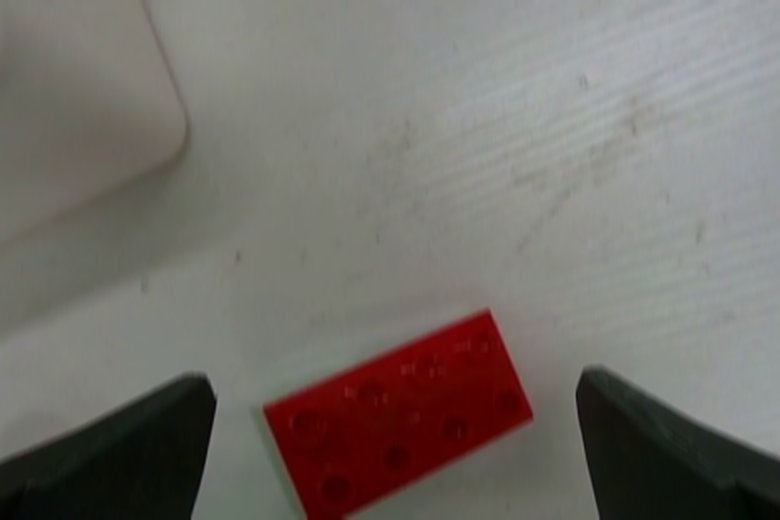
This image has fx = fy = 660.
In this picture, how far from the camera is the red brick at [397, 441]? about 6.1 inches
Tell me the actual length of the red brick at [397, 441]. about 2.4 inches
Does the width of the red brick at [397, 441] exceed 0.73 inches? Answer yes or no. yes
